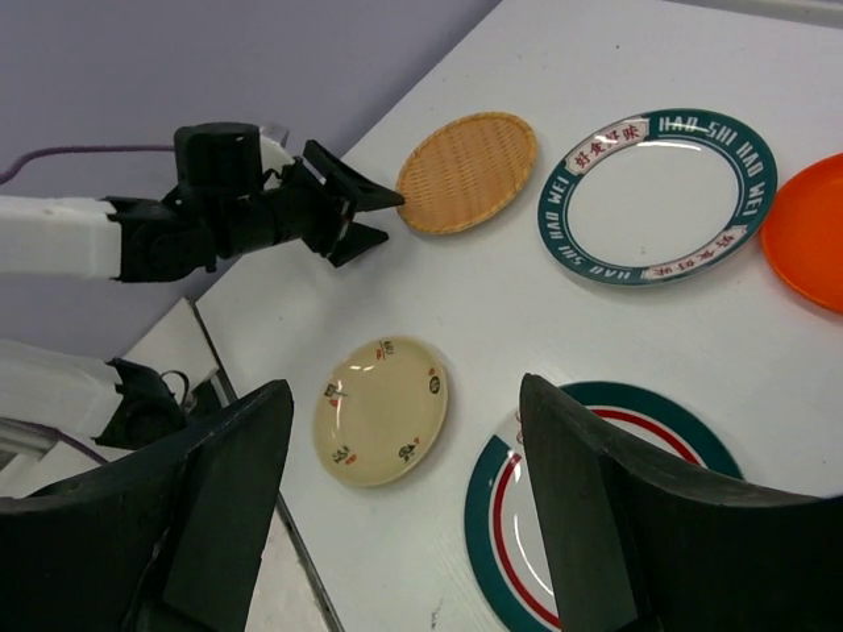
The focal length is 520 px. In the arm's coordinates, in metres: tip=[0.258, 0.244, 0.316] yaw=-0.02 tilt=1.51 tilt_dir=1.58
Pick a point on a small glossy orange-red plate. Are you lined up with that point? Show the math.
Small glossy orange-red plate: at (804, 227)
Going straight down, the gripper lands at: (603, 566)
Offset right in the image ≈ 0.204 m
Offset up in the image ≈ 0.220 m
Image right, in the arm's axes = (cos(yaw), sin(yaw)) = (cos(-0.02), sin(-0.02)) = (1.000, -0.020)
Image up, in the arm's axes = (-sin(yaw), cos(yaw)) = (0.020, 1.000)
Move = offset right × image right + offset up × image up = 0.204 × (1.000, -0.020) + 0.220 × (0.020, 1.000) = (0.208, 0.216) m
Target = tip + move = (0.258, 0.244) + (0.208, 0.216) = (0.466, 0.460) m
Length of the move = √(0.208² + 0.216²) = 0.300 m
Lined up (within 0.02 m)? 0.300 ≥ 0.02, so no
